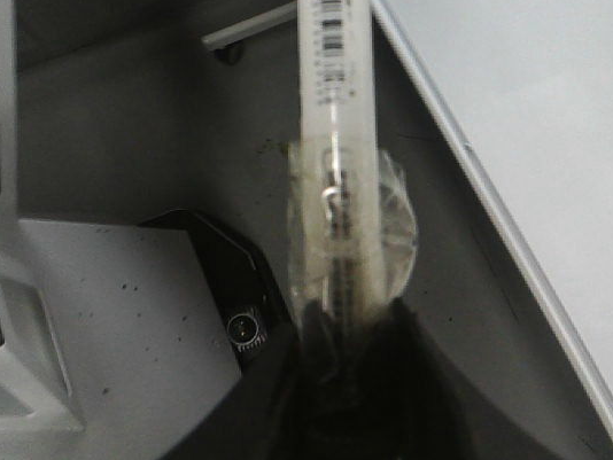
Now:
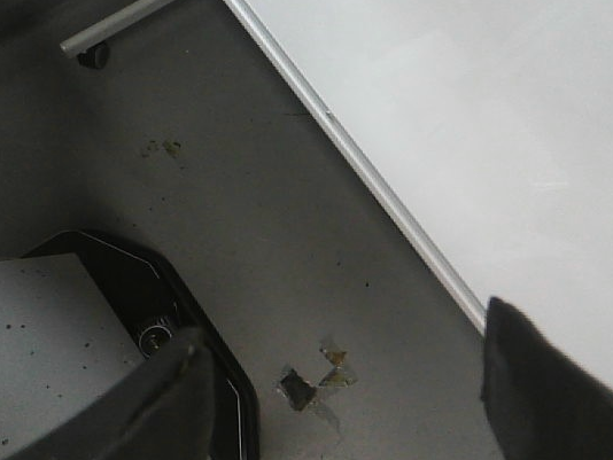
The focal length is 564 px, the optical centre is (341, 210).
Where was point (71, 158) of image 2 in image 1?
[194, 144]
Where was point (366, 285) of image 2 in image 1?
[450, 315]
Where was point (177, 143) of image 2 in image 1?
[290, 145]
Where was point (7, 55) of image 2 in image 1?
[155, 41]
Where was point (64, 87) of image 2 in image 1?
[199, 78]
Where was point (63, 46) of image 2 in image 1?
[204, 40]
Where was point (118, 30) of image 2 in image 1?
[256, 32]
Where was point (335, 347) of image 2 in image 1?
hidden
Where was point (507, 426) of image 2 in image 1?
on the gripper
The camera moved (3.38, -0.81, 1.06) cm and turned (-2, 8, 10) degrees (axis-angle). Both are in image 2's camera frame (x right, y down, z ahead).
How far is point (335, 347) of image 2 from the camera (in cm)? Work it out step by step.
Same point in image 1: hidden, so can't triangulate
Estimated depth ≈ 103.5 cm
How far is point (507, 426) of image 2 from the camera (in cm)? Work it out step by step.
Same point in image 1: it moves with the camera, so can't triangulate
Estimated depth ≈ 10.1 cm
